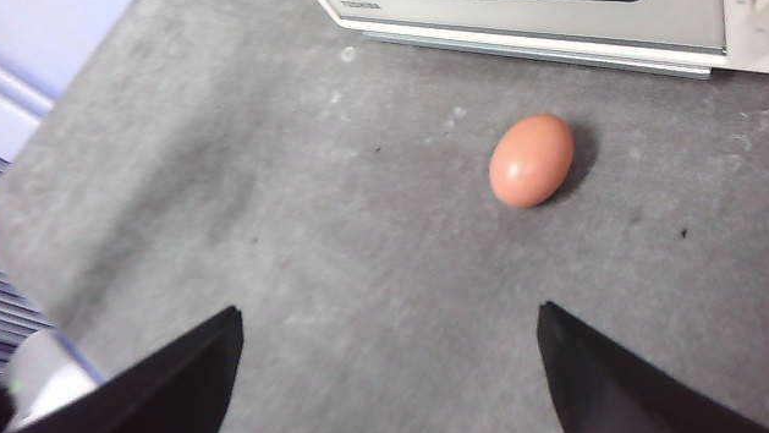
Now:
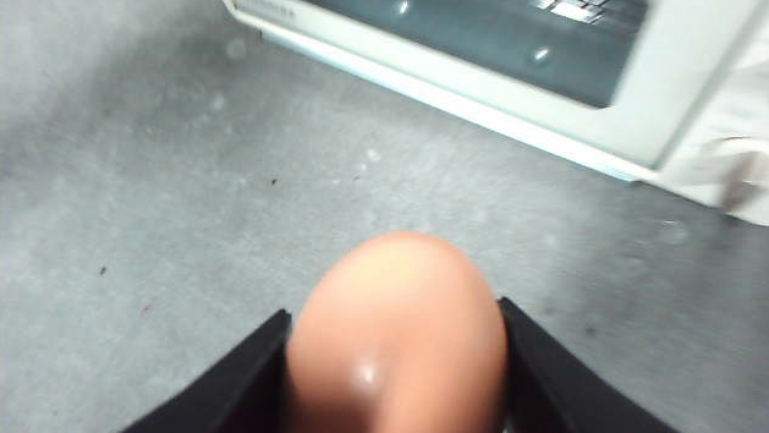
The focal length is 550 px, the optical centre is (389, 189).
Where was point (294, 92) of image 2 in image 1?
[392, 76]
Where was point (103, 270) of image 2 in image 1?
[255, 239]
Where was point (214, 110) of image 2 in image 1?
[332, 104]
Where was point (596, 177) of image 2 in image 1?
[681, 85]
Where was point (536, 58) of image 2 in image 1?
out of view
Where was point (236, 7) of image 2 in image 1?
[341, 17]
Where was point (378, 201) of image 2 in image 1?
[465, 149]
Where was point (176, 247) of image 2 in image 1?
[306, 214]
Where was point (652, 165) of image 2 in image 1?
[721, 49]
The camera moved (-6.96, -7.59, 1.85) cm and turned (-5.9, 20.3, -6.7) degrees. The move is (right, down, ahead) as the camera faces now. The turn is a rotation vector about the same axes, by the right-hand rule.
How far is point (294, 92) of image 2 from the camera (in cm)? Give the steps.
In image 1: (392, 76)
Lens distortion: small
With the camera's turn undone = (392, 76) rotated by (5.9, -20.3, 6.7) degrees = (205, -5)
Parallax in y = -5 − 92 = -97 px
Pixels from centre = -5 − 189 = -194 px
Depth = (focal length × move down − pixels from centre × move ahead) / parallax = (550 × (-7.59) − (-194) × 1.85) / (-97) = (-4174.5 − (-358.9)) / (-97) = -3815.6 / (-97) = 39.3 cm
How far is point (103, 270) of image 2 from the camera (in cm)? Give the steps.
In image 1: (255, 239)
Lens distortion: small
With the camera's turn undone = (255, 239) rotated by (5.9, -20.3, 6.7) degrees = (17, 154)
Parallax in y = 154 − 270 = -116 px
Pixels from centre = 154 − 189 = -35 px
Depth = (focal length × move down − pixels from centre × move ahead) / parallax = (550 × (-7.59) − (-35) × 1.85) / (-116) = (-4174.5 − (-64.75)) / (-116) = -4109.75 / (-116) = 35.4 cm
